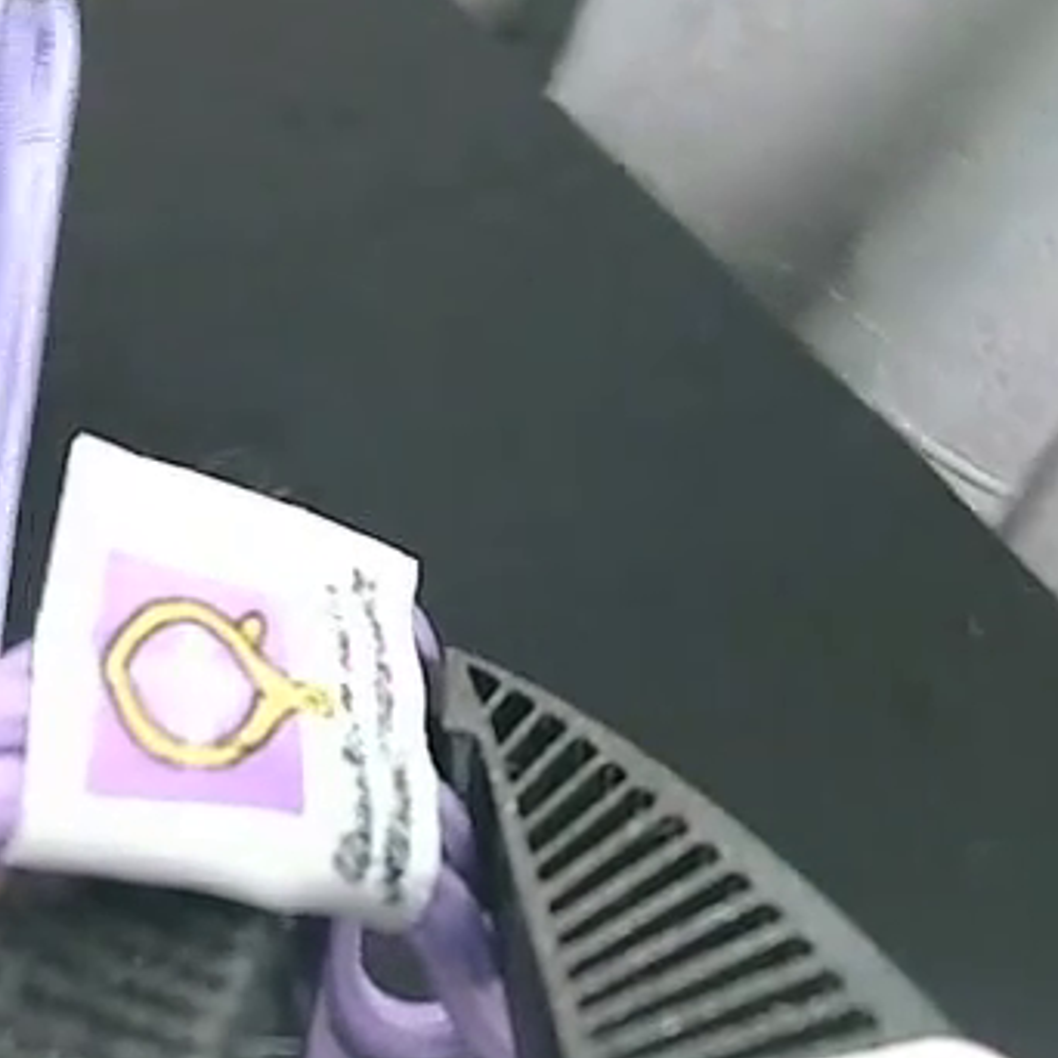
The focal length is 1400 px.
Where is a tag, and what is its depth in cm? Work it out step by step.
Pixel: (227, 669)
Edge pixels: (35, 647), (425, 715)
Apparent size = sqrt((425 - 35)^2 + (715 - 647)^2) = 396 px
Physical size: about 2.9 cm
Distance from the camera = focal length * physical size / apparent size = 1400 * 2.9 / 396 = 10.3 cm
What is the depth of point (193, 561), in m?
0.104
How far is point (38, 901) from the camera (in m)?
0.093
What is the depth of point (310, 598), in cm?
10.8
